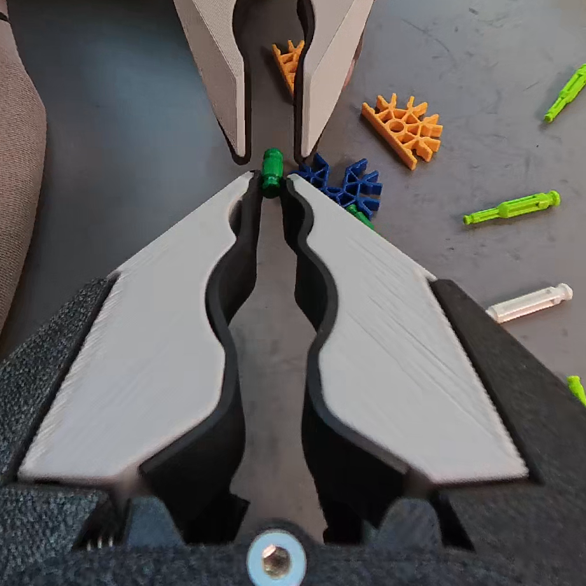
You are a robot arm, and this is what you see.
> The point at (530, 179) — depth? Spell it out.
twenty-one centimetres
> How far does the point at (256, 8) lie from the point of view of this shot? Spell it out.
twenty-five centimetres
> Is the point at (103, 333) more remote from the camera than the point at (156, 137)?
no
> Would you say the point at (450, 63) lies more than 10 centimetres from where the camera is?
yes
